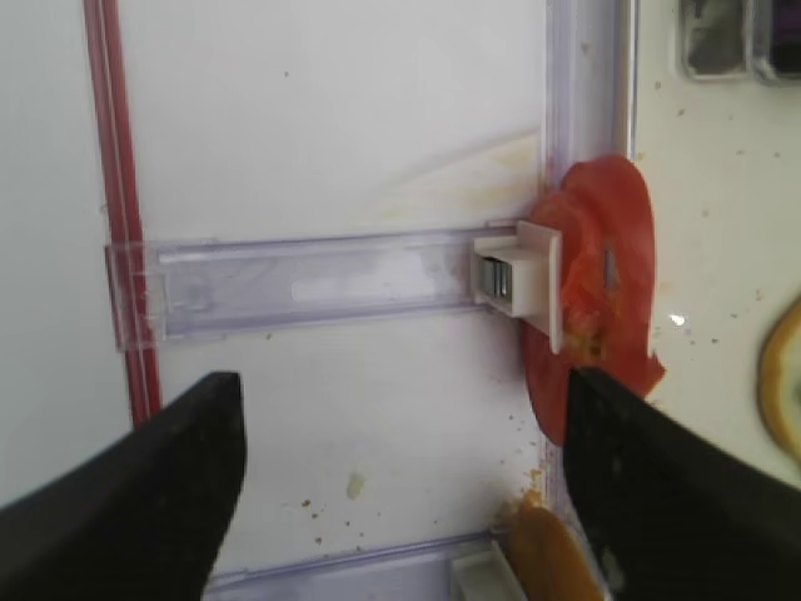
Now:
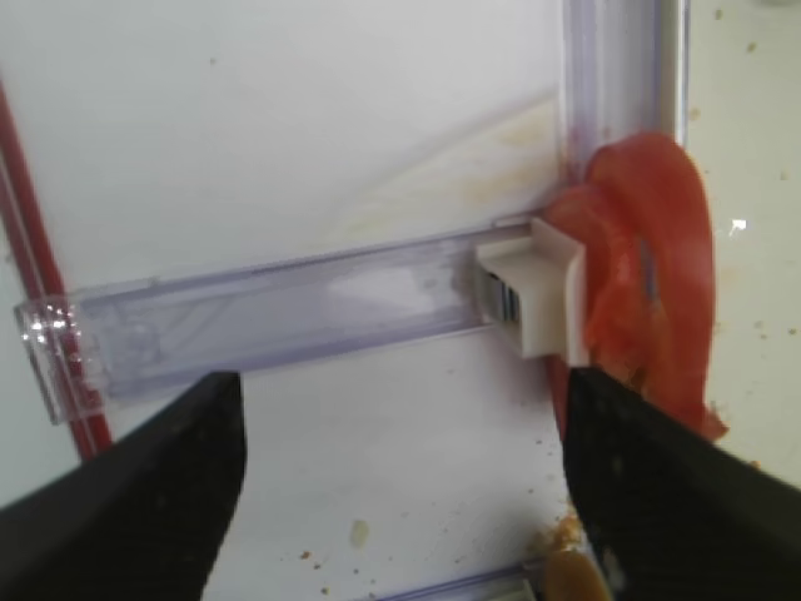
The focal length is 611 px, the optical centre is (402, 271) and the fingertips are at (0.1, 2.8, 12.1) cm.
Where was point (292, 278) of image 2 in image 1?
[327, 250]
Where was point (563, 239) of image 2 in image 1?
[544, 230]
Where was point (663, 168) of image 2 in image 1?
[622, 177]
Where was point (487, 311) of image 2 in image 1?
[479, 291]
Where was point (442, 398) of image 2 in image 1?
[435, 368]
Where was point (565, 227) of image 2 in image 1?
[545, 222]
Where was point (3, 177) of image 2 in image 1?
[113, 140]
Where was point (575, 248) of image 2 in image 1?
[554, 234]
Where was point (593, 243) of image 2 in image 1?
[569, 228]
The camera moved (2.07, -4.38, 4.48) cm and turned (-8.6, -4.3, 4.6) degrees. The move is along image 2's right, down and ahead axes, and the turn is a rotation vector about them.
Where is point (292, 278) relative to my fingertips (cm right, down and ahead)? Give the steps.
Match in image 1: (327, 250)
Lens distortion: small
Without the rotation = (327, 250) rotated by (8.6, 4.3, -4.6) degrees = (367, 162)
Shift in y = 162 - 278 = -116 px
Pixels from centre = 162 - 271 = -109 px
Depth = (focal length * move down - pixels from centre * move ahead) / shift = (611 * (-4.38) - (-109) * 4.48) / (-116) = (-2676.18 - (-488.32)) / (-116) = -2187.86 / (-116) = 18.9 cm
Right of the camera = (x - centre x) * depth / focal length = (292 - 402) * 18.9 / 611 = -3.4 cm
Down from the camera = (y - centre y) * depth / focal length = (278 - 271) * 18.9 / 611 = 0.2 cm
From the fingertips = (right, down, depth) - fingertips = (-3.4, 0.2, 18.9) - (0.1, 2.8, 12.1) = (-3.5, -2.6, 6.8) cm
Between the fingers? no
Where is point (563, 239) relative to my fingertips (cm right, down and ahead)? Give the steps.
Match in image 1: (544, 230)
Lens distortion: small
Without the rotation = (544, 230) rotated by (8.6, 4.3, -4.6) degrees = (590, 121)
Shift in y = 121 - 239 = -118 px
Pixels from centre = 121 - 271 = -150 px
Depth = (focal length * move down - pixels from centre * move ahead) / shift = (611 * (-4.38) - (-150) * 4.48) / (-118) = (-2676.18 - (-672)) / (-118) = -2004.18 / (-118) = 17.0 cm
Right of the camera = (x - centre x) * depth / focal length = (563 - 402) * 17.0 / 611 = 4.5 cm
Down from the camera = (y - centre y) * depth / focal length = (239 - 271) * 17.0 / 611 = -0.9 cm
From the fingertips = (right, down, depth) - fingertips = (4.5, -0.9, 17.0) - (0.1, 2.8, 12.1) = (4.4, -3.7, 4.9) cm
Between the fingers? no
